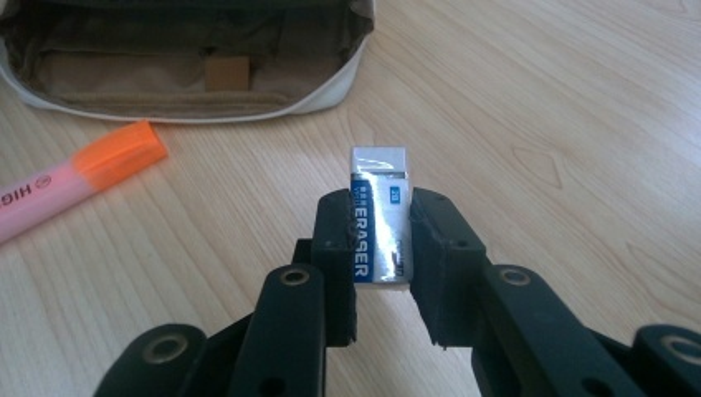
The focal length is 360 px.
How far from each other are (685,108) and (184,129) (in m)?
0.284

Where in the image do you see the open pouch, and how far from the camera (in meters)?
(190, 58), 0.218 meters

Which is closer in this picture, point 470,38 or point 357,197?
point 357,197

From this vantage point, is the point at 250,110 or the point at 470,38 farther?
the point at 470,38

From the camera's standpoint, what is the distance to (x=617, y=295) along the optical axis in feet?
0.510

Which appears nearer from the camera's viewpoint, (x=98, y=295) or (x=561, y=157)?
(x=98, y=295)

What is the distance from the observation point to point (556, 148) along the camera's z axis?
0.628ft

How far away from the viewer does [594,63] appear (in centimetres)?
21.8

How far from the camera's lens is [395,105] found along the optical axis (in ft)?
0.686

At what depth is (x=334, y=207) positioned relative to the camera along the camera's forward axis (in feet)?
0.291

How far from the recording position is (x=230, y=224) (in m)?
0.179

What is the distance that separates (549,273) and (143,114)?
224 mm

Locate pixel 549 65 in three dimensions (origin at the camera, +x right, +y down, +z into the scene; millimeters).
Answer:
(123, -81, 219)

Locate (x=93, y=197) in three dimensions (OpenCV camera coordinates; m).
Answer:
(-0.136, 0.000, 0.189)

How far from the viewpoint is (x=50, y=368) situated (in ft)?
0.496

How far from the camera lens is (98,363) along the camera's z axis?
5.95 inches

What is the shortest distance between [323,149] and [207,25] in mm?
116

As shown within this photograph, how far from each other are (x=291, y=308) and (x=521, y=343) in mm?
36

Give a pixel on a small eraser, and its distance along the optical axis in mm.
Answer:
[379,222], 89 mm
